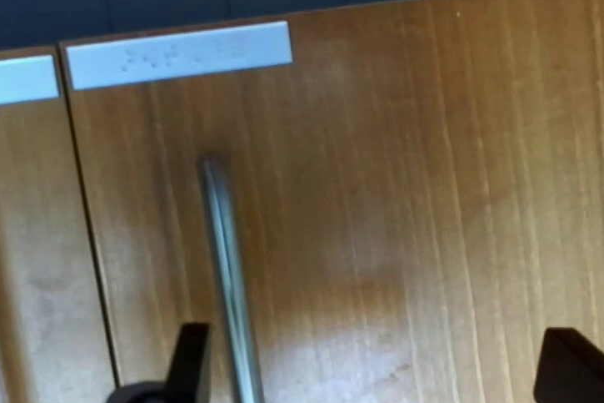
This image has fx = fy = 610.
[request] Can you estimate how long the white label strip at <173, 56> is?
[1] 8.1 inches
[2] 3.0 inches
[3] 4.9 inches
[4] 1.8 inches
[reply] 2
